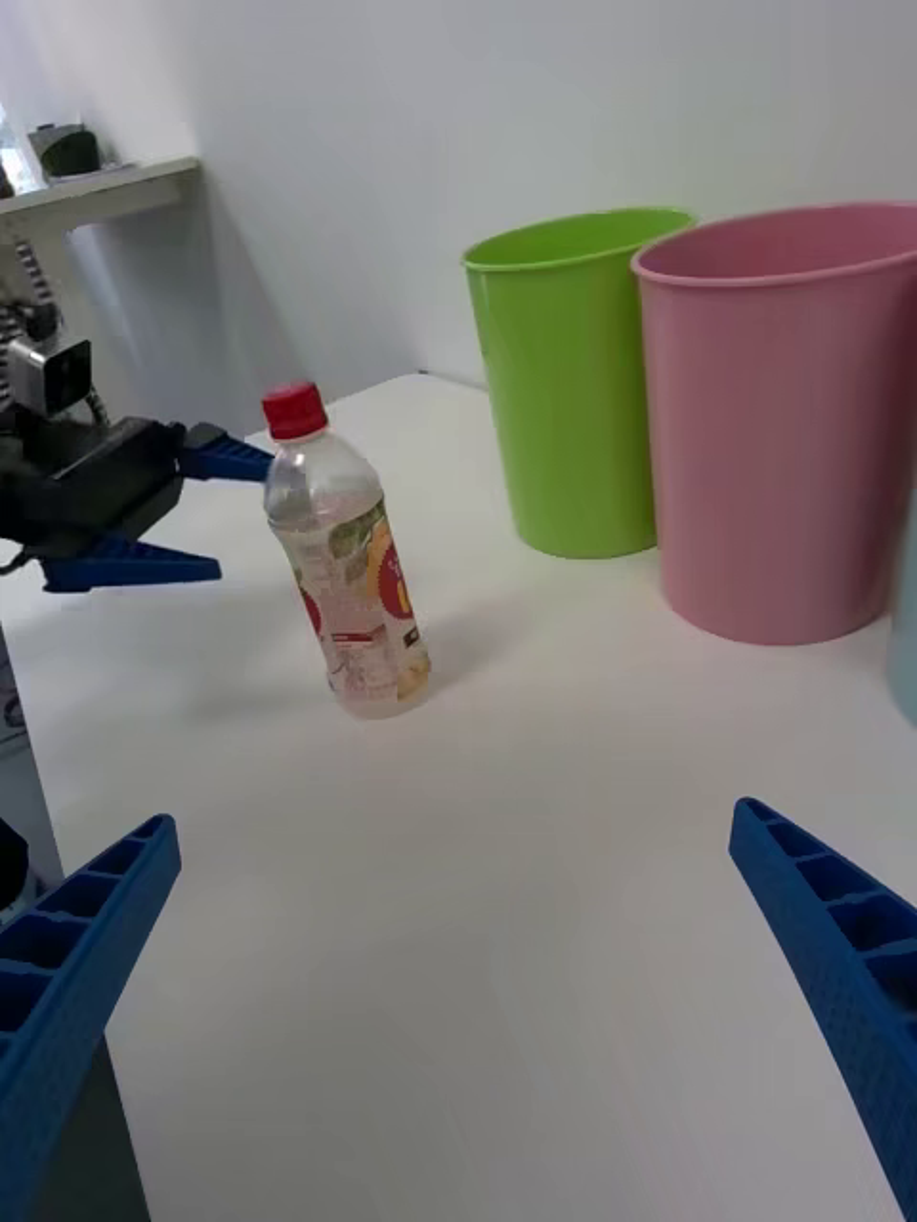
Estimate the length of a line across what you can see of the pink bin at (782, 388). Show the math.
True size ≈ 26.5 cm
Edges: (772, 215), (811, 641)
Size in pixels = √((811 − 772)² + (641 − 215)²) = 428 px
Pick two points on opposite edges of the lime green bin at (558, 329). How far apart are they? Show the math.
True size ≈ 25.9 cm
Edges: (578, 216), (578, 556)
Size in pixels = 556 − 216 = 340 px
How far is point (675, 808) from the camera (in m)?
0.37
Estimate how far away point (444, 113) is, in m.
0.74
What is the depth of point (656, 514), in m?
0.54
